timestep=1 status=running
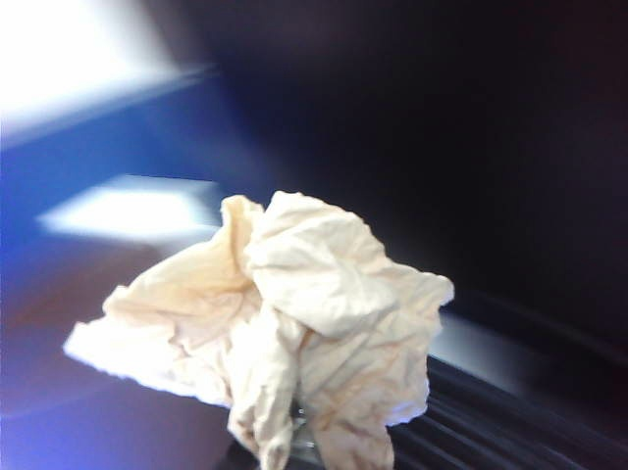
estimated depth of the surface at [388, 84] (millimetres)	279
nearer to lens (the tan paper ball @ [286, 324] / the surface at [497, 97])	tan paper ball @ [286, 324]
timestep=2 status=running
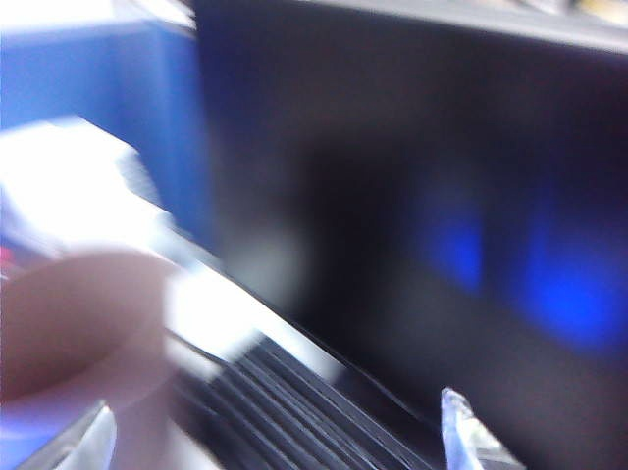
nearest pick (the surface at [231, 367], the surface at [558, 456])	surface at [558, 456]
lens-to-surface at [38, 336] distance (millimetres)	464
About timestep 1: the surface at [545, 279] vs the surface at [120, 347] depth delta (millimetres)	114
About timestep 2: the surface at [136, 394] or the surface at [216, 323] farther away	surface at [216, 323]
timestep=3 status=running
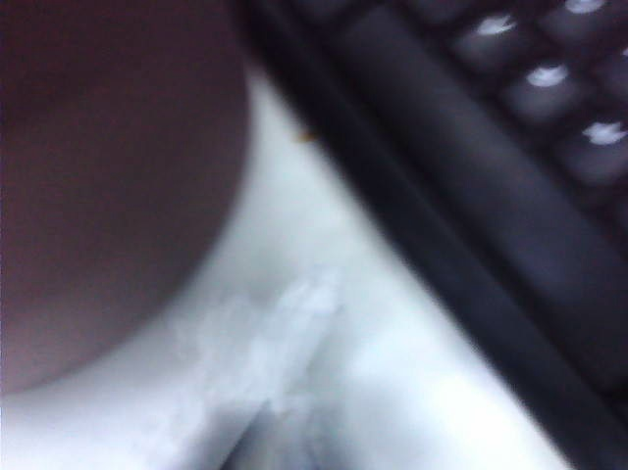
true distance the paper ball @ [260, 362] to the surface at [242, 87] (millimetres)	86
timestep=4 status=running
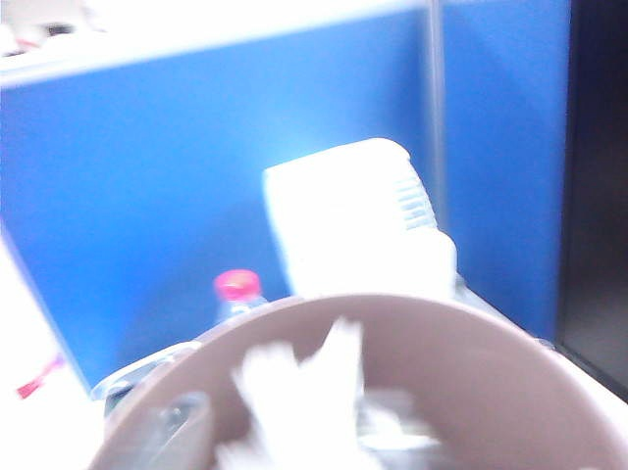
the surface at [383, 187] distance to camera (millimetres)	485
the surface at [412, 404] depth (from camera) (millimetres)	273
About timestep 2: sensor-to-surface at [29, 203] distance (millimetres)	586
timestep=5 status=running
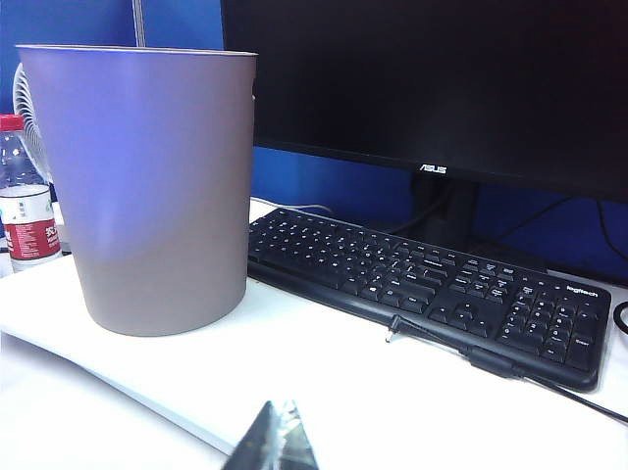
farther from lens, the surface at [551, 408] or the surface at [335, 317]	surface at [335, 317]
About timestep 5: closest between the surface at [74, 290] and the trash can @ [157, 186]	trash can @ [157, 186]
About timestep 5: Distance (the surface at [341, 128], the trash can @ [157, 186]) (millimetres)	257
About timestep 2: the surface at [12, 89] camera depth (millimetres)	680
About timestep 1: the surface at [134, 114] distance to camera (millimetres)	746
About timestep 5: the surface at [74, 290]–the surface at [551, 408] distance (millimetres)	489
